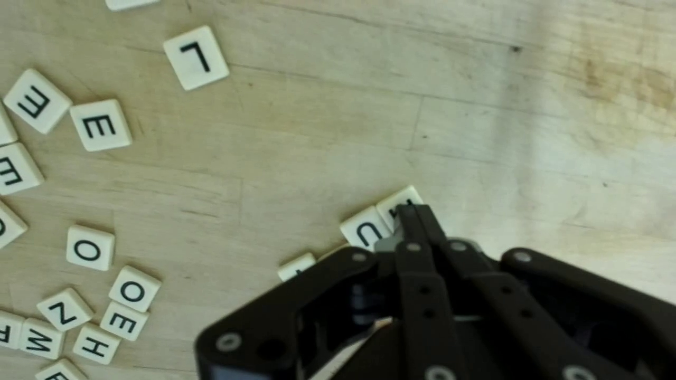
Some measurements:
deeper of the end letter at column 399, row 199 and the spot at column 387, row 260: The end letter at column 399, row 199.
straight-line distance the end letter at column 399, row 199 to the spot at column 324, row 141: 1.6 inches.
the spot at column 487, row 18 depth value: 5.7 inches.
